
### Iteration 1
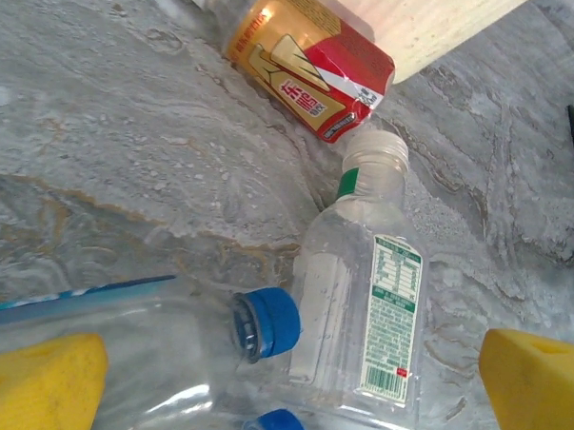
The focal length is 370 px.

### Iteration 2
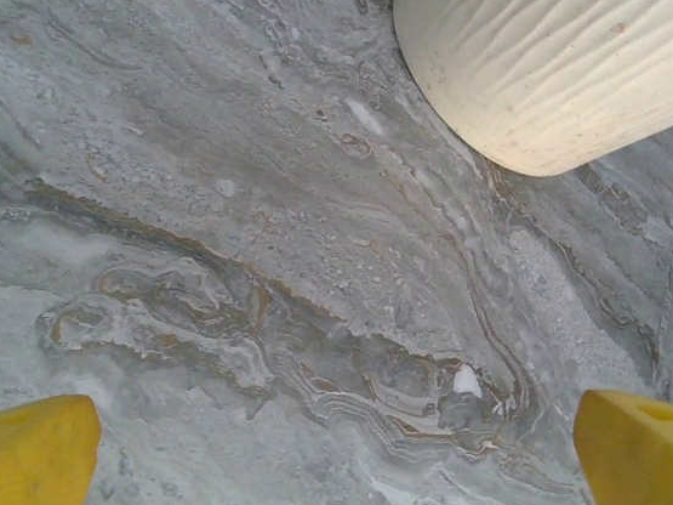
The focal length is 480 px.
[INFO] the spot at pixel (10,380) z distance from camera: 182 millimetres
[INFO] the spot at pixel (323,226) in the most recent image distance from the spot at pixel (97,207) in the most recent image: 117 millimetres
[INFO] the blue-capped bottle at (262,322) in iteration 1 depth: 159 millimetres
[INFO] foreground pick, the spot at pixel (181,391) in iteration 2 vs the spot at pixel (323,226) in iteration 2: The spot at pixel (181,391) in iteration 2
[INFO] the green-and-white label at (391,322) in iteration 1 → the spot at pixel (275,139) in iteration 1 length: 134 millimetres
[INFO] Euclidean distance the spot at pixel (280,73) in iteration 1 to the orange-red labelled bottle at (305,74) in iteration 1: 15 millimetres
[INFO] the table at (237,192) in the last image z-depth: 253 millimetres
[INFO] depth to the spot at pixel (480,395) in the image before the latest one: 269 millimetres
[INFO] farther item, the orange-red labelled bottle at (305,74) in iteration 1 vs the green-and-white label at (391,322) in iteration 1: The orange-red labelled bottle
